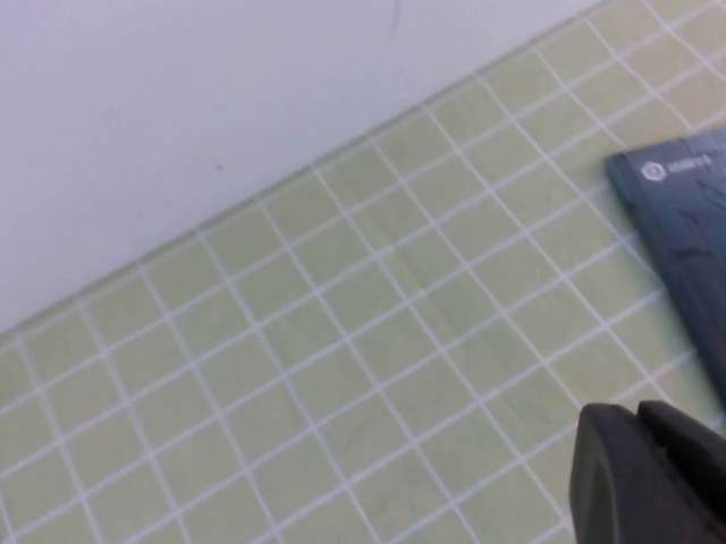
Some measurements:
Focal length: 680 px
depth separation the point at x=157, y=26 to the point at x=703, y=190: 133 millimetres
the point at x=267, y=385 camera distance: 478 millimetres
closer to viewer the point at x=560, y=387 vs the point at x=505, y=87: the point at x=560, y=387
